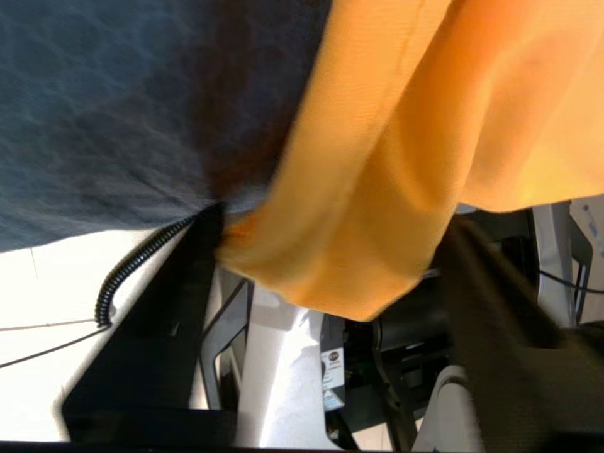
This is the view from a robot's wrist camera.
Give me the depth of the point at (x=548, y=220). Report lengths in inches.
21.2 in
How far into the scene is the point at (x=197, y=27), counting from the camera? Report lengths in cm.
6.8 cm
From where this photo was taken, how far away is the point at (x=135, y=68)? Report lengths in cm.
6.9 cm
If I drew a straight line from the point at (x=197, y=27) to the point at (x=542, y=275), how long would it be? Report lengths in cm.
60.2 cm
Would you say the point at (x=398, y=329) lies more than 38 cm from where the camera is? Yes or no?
yes
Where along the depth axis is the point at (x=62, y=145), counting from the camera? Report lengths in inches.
3.2 in
